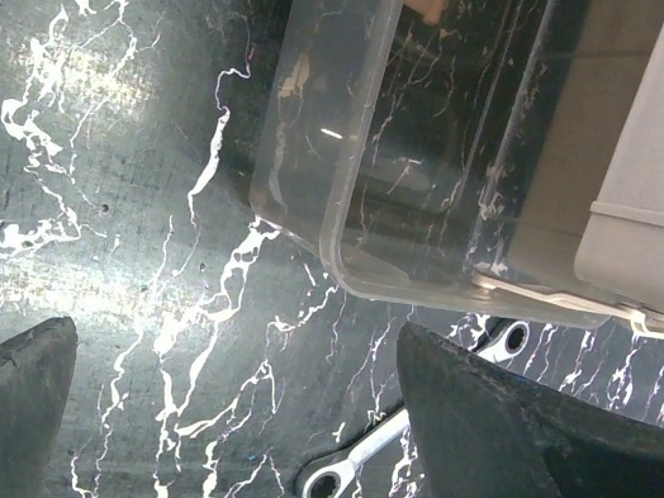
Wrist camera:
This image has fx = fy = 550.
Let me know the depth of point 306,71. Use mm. 272 mm
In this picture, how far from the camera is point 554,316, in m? 0.300 m
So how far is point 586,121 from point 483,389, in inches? 13.6 in
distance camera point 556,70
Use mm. 417 mm
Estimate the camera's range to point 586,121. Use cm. 39.7 cm
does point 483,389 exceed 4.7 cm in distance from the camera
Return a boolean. true
